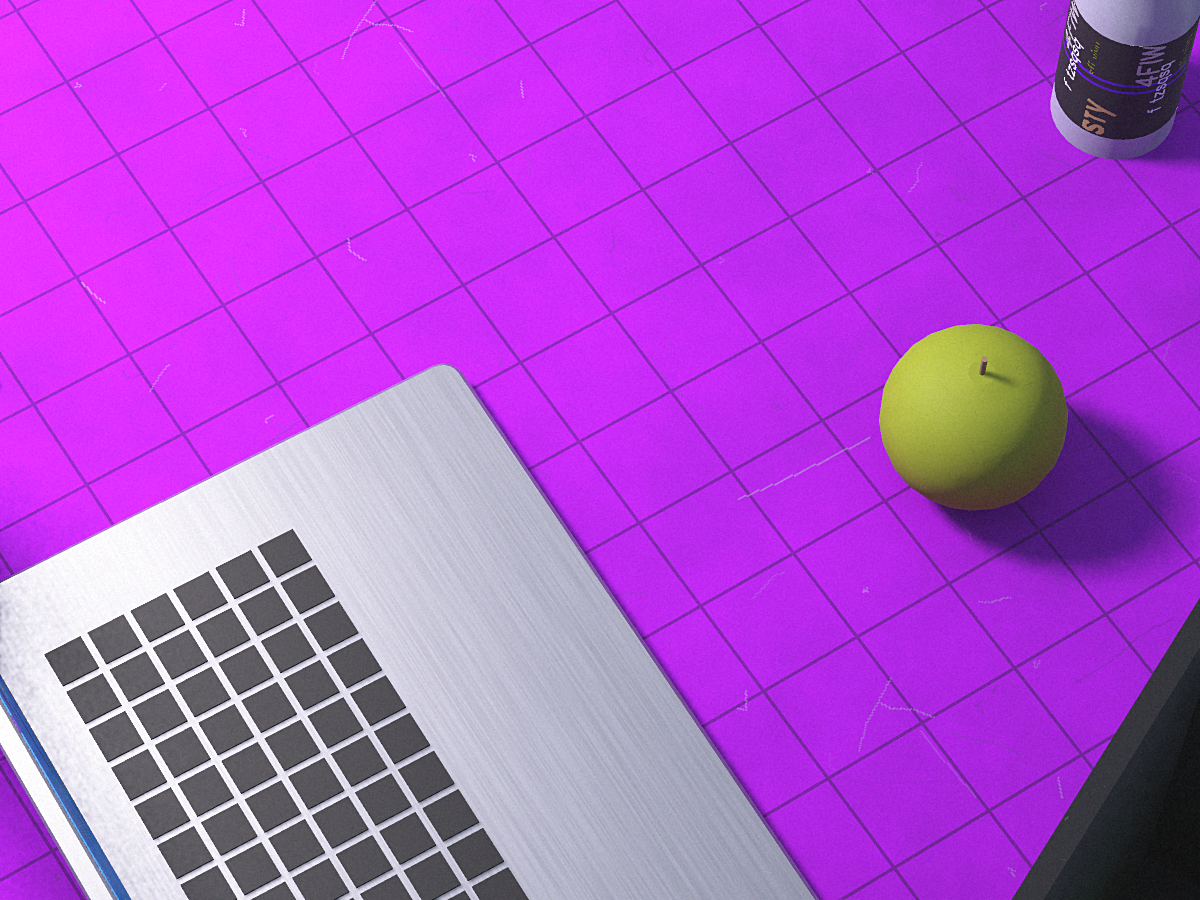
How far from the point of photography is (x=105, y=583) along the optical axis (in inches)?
60.49

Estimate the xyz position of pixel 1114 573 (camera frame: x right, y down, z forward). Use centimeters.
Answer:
(20.7, 5.0, 155.9)

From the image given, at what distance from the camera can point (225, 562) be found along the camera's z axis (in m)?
1.542

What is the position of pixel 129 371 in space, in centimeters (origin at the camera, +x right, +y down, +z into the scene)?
(-19.4, -3.2, 160.0)

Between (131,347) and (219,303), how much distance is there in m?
0.042

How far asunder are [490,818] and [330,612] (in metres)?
0.109

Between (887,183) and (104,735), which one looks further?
(887,183)

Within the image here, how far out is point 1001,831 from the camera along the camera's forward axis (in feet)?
4.926

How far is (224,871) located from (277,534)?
0.147m

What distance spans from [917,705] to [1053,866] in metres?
0.277

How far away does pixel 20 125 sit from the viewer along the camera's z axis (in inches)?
65.38

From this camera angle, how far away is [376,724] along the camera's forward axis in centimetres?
150.7

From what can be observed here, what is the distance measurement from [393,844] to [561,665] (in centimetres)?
10.1

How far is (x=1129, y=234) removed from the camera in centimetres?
164.1

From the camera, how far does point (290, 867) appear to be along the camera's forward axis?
1475mm

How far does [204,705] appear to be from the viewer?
1509 mm

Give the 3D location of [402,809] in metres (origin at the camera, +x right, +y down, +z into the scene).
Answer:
(-0.076, 0.138, 1.488)

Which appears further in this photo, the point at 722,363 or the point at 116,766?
the point at 722,363

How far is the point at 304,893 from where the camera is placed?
147.0cm

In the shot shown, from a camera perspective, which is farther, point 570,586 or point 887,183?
point 887,183

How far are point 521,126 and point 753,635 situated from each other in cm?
26.3
